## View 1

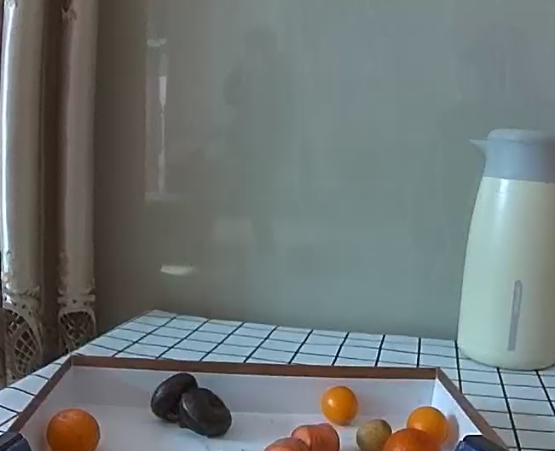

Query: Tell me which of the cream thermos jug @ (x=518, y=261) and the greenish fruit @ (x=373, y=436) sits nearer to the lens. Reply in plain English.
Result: Weighing the cream thermos jug @ (x=518, y=261) against the greenish fruit @ (x=373, y=436) for camera distance, the nearer is the greenish fruit.
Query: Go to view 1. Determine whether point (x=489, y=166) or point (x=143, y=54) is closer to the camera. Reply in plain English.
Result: Comparing how far point (x=489, y=166) and point (x=143, y=54) are from the camera, the nearer is point (x=489, y=166).
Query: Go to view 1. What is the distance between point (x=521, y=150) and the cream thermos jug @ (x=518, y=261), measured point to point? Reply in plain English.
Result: Straight-line distance, point (x=521, y=150) to the cream thermos jug @ (x=518, y=261): 12.5 cm.
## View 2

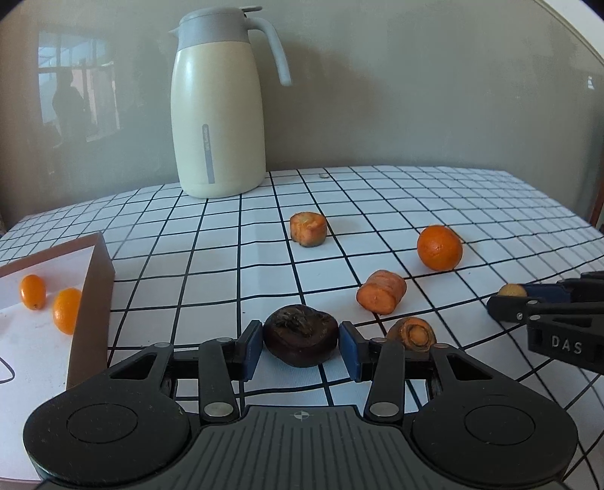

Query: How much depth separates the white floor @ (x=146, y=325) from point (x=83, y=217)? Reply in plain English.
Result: Measured from the camera, point (x=83, y=217) sits behind the white floor @ (x=146, y=325) by 16.9 cm.
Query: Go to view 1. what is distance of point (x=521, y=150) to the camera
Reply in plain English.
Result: Point (x=521, y=150) lies at roughly 68.7 cm from the camera.
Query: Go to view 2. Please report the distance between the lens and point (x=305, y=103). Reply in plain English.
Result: The range from the camera to point (x=305, y=103) is 43.7 cm.
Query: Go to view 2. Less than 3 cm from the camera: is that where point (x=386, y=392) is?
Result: no
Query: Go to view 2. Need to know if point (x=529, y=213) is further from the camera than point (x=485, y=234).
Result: yes
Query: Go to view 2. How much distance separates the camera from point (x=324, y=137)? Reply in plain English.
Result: Point (x=324, y=137) has a depth from the camera of 47.7 cm.
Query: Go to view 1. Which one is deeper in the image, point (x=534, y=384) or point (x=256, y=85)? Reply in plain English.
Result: Given point (x=256, y=85) and point (x=534, y=384), the farther one from the lens is point (x=256, y=85).
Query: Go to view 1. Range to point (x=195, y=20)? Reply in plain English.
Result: The camera sees point (x=195, y=20) at a depth of 89.5 cm.
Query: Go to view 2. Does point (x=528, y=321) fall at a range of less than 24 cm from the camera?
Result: yes
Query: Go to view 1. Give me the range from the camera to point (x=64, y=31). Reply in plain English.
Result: Point (x=64, y=31) sits 84.1 cm from the camera.
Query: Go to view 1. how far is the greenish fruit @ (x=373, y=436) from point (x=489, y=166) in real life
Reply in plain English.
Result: Measured point to point, point (x=489, y=166) and the greenish fruit @ (x=373, y=436) are 38.8 cm apart.
